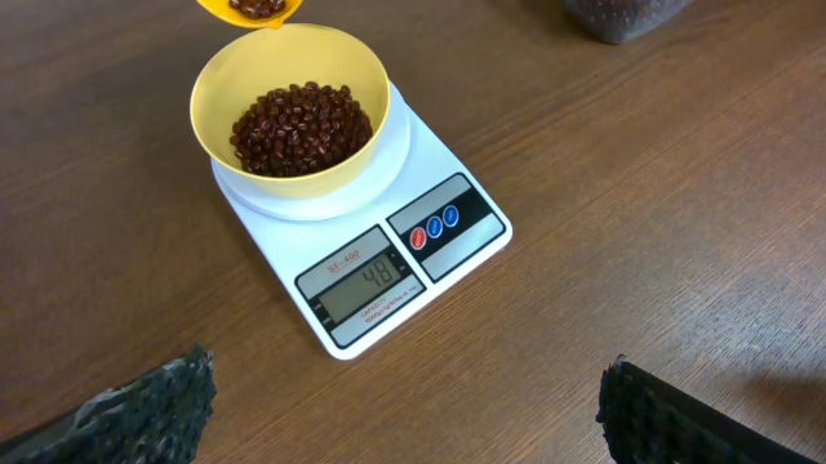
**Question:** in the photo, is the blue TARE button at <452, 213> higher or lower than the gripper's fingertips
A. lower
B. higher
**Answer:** B. higher

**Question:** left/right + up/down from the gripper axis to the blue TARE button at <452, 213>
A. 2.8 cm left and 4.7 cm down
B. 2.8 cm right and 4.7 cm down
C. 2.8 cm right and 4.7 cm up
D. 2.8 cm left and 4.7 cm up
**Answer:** B. 2.8 cm right and 4.7 cm down

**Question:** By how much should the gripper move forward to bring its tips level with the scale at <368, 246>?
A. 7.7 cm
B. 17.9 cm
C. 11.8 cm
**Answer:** B. 17.9 cm

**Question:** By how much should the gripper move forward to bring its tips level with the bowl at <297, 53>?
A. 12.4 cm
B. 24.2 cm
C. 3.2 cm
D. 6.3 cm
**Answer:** B. 24.2 cm

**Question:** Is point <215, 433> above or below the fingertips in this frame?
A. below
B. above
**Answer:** A. below

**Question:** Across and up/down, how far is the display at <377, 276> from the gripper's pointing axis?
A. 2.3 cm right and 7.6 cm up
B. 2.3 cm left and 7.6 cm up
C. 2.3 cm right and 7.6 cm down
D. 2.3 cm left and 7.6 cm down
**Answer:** D. 2.3 cm left and 7.6 cm down

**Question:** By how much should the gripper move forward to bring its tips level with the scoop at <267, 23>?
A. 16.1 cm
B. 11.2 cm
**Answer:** A. 16.1 cm

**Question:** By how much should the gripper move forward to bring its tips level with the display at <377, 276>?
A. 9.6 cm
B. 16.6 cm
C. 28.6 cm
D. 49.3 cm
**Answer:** B. 16.6 cm

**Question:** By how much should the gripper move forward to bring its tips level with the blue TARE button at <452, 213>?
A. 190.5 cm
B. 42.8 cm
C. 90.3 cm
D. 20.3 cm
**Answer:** D. 20.3 cm

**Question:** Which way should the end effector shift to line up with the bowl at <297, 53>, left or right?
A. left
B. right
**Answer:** A. left

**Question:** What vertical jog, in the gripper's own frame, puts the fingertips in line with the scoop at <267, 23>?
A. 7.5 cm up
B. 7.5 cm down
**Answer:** A. 7.5 cm up

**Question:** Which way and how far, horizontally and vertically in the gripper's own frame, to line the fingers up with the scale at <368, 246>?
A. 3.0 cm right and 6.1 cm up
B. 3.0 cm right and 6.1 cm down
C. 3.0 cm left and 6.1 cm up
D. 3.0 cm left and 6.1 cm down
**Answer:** D. 3.0 cm left and 6.1 cm down

